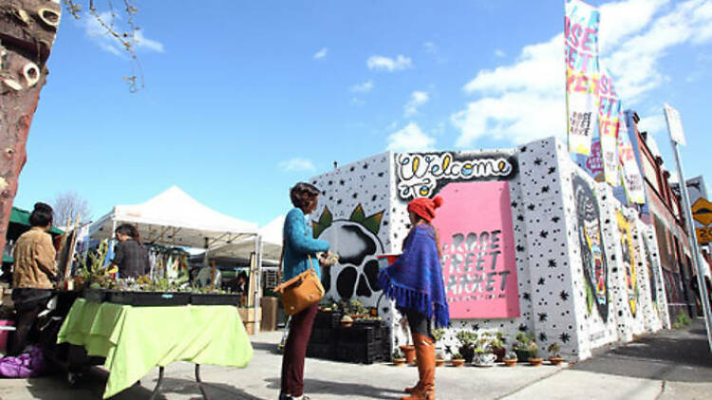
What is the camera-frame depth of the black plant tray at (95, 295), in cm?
310.1
